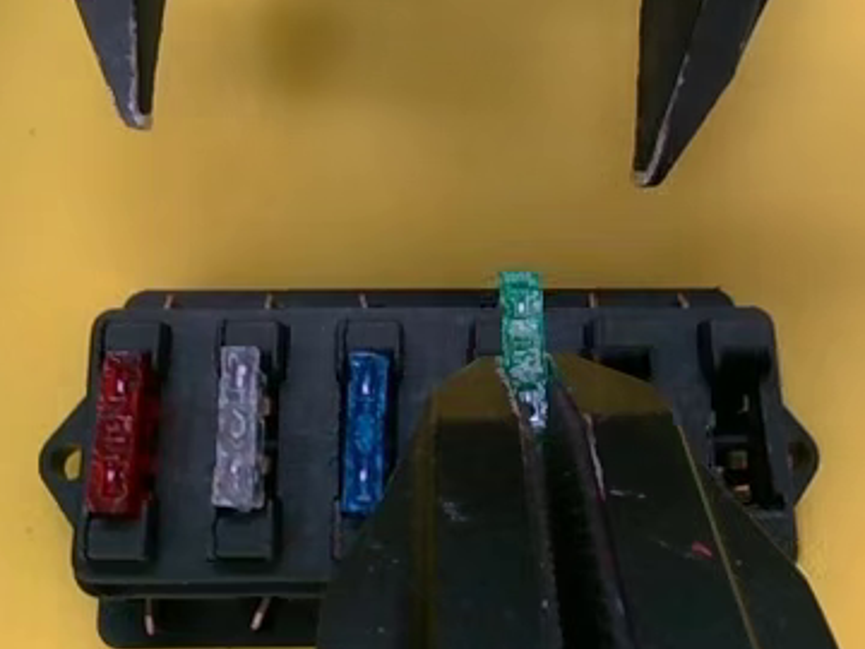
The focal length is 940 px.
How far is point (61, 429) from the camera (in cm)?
13.3
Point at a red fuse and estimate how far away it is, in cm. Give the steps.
Location: (118, 479)
Edges: (114, 518), (134, 353)
Size in pixels = √((134 - 114)² + (518 - 353)²) = 166 px
Actual size ≈ 2.0 cm
Distance from the camera = focal length × actual size / size in pixels = 940 × 2.0 / 166 = 11.3 cm
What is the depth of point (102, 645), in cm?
13.5
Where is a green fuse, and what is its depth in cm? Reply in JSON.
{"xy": [525, 359], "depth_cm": 9.6}
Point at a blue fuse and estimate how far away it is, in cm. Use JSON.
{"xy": [364, 443], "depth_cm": 11.3}
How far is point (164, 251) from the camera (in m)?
0.151
